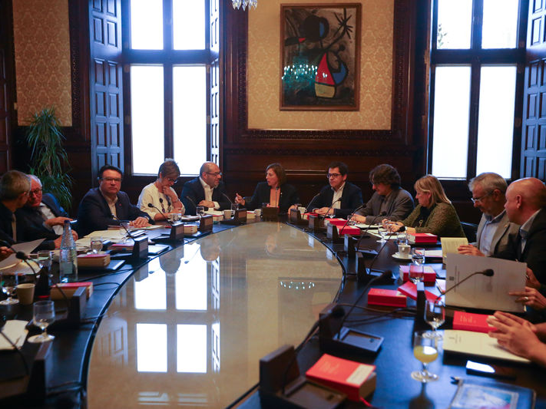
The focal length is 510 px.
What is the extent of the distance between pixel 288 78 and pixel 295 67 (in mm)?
180

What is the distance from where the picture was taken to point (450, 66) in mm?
7248

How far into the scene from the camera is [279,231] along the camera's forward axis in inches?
180

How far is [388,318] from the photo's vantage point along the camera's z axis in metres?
2.07

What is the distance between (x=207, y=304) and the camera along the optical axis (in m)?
2.34

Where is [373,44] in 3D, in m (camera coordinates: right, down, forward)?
(1.36, -2.16, 6.90)

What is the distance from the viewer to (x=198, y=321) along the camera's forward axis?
6.89 feet

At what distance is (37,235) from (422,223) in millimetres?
3077

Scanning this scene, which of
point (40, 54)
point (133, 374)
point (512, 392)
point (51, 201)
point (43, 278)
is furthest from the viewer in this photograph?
point (40, 54)

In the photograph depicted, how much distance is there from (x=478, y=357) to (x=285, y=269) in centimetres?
155

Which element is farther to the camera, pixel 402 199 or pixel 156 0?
pixel 156 0

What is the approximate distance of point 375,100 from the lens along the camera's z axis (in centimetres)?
696

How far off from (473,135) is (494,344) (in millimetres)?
6088

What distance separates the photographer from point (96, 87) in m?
6.97

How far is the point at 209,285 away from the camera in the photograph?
268 centimetres

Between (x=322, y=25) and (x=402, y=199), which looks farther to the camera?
(x=322, y=25)

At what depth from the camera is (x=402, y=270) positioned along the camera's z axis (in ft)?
8.93

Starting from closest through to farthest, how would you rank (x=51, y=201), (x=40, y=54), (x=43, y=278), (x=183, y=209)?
(x=43, y=278)
(x=51, y=201)
(x=183, y=209)
(x=40, y=54)

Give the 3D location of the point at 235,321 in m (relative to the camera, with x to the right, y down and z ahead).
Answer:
(-0.16, 0.48, 2.11)

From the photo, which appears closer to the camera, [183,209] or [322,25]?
[183,209]

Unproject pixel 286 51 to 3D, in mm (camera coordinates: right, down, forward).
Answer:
(178, -2080, 6948)

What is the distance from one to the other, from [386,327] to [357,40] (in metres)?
5.66

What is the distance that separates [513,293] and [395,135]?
5.10 metres
